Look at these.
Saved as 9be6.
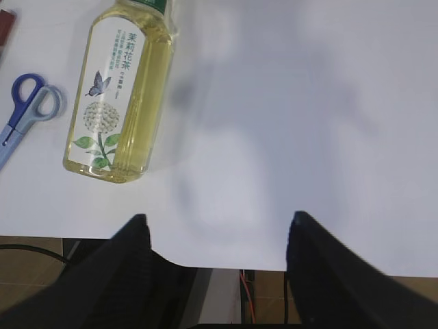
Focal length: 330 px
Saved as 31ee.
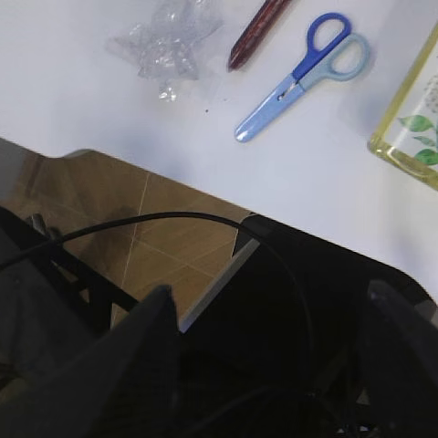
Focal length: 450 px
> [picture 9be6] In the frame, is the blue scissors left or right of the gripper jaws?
Left
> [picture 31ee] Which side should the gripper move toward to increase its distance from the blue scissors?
Left
